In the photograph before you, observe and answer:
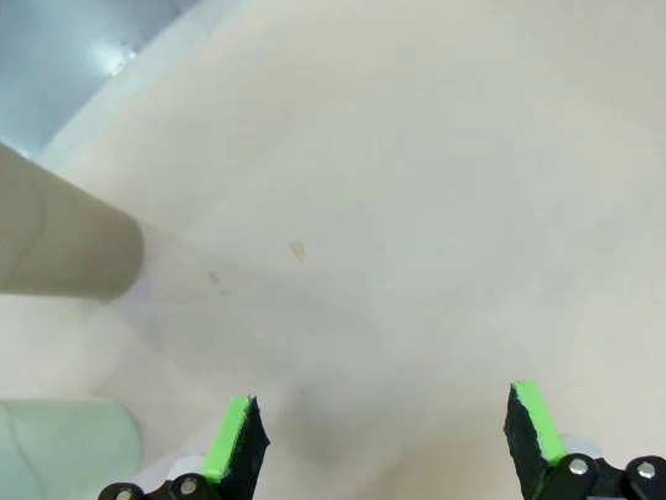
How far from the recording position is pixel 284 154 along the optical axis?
29.0cm

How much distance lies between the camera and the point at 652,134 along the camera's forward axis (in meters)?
0.239

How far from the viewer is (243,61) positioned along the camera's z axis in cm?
31.2

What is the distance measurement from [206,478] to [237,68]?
0.291 m

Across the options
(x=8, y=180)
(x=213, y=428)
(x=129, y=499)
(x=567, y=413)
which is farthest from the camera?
(x=213, y=428)

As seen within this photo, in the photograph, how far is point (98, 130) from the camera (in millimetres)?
335

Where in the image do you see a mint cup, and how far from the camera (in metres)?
(26, 469), 0.172 metres

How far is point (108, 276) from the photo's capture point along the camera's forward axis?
0.893 ft

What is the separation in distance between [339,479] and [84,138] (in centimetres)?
33.1

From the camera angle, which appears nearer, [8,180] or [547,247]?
[8,180]

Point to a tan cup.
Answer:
(39, 227)

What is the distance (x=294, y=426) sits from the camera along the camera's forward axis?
25.7cm

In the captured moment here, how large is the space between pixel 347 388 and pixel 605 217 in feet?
0.615

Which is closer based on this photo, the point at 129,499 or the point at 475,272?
the point at 129,499

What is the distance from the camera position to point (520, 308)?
9.52 inches

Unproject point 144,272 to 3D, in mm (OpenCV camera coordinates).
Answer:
(-132, 15, 298)

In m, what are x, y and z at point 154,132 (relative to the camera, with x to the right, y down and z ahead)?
(-0.136, -0.090, 0.318)

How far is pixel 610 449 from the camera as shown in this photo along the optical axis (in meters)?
0.213

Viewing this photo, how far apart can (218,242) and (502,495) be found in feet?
0.778
